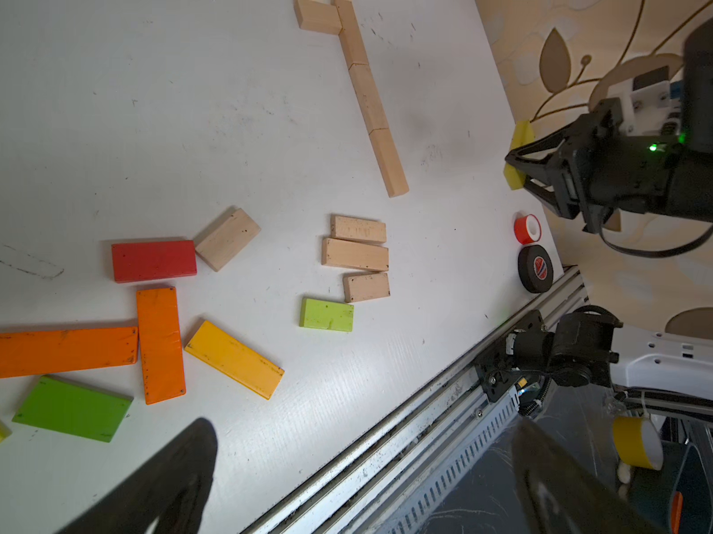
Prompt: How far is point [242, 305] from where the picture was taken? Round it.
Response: 30 cm

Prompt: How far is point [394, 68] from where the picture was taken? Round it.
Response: 47 cm

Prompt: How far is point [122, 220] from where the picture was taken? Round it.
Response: 27 cm

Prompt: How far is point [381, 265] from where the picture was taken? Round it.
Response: 38 cm

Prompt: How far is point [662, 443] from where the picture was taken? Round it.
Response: 62 cm

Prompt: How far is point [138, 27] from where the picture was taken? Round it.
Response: 30 cm

